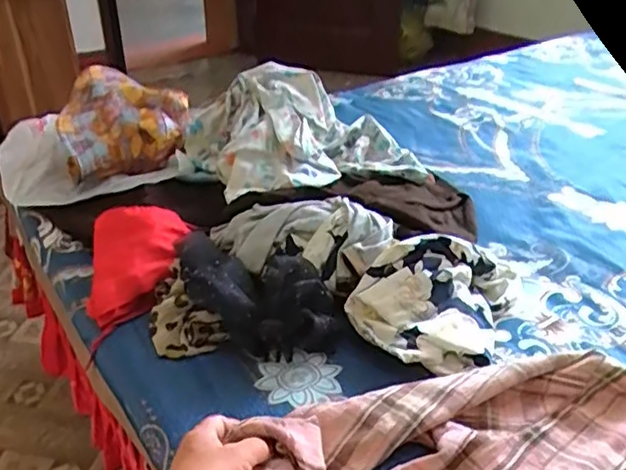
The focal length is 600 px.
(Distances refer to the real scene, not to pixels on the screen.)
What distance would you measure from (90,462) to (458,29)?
220.6 cm

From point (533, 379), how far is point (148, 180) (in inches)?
23.74

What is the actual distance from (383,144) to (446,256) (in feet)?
1.122

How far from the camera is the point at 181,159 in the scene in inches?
34.83

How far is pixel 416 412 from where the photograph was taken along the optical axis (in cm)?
55.0

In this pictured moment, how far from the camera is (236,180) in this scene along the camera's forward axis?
2.680ft

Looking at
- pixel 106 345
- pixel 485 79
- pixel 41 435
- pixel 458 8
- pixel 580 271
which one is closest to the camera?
pixel 106 345

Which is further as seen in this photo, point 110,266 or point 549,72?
point 549,72

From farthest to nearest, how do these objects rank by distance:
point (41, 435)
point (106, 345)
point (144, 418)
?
1. point (41, 435)
2. point (106, 345)
3. point (144, 418)

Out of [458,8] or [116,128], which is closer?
[116,128]

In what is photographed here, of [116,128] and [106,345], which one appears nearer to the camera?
[106,345]

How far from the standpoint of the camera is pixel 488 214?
35.13 inches

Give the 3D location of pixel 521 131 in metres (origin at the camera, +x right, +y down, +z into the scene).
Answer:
(0.407, -0.201, 1.164)

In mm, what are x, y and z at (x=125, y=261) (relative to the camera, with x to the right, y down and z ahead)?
(-225, 32, 715)

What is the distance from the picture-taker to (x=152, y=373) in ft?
2.111

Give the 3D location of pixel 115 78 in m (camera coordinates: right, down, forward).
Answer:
(-0.302, -0.238, 0.911)

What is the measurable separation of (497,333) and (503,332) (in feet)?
0.035

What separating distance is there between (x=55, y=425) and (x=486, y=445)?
921 millimetres

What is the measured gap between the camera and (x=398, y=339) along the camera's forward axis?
2.101ft

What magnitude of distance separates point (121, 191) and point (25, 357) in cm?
68.8

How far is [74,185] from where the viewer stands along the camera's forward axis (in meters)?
0.894

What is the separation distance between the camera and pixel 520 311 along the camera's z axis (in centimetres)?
71.1

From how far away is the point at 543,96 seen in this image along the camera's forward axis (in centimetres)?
130.6
